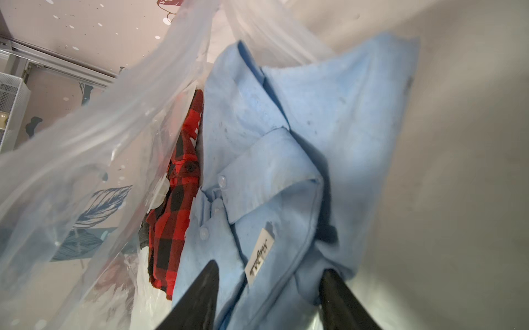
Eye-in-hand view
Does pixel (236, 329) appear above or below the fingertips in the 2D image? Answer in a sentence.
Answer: In the 2D image, pixel (236, 329) is below the fingertips.
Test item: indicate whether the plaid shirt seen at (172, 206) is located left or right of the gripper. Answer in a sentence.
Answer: The side of the gripper that the plaid shirt seen at (172, 206) is on is the left.
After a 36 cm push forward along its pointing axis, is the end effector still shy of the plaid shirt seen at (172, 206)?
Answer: no
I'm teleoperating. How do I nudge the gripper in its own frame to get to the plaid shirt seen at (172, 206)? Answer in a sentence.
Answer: The fingertips will meet the plaid shirt seen at (172, 206) after a gripper-frame move of 14.6 cm left, 9.8 cm down and 17.0 cm forward.
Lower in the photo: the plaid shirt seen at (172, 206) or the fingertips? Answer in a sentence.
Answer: In the photo, the fingertips appear lower than the plaid shirt seen at (172, 206).
